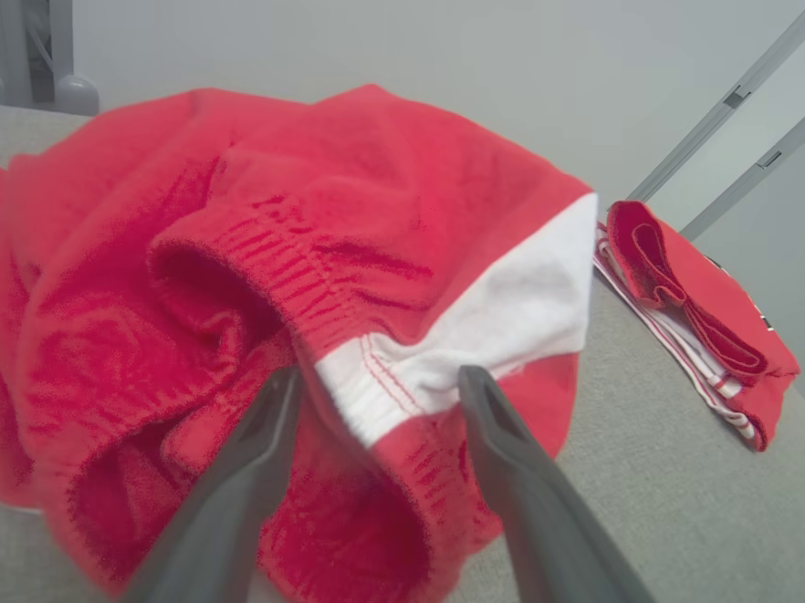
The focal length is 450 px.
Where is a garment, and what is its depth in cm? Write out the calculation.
Pixel: (690, 301)
Edge pixels: (611, 206), (780, 414)
Apparent span = √((780 - 611)² + (414 - 206)²) = 268 px
Actual span ≈ 18.3 cm
Distance = focal length × actual span / apparent span = 450 × 18.3 / 268 = 30.7 cm
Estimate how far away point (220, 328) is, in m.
0.106
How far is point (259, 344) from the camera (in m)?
0.107
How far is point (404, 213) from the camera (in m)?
0.117
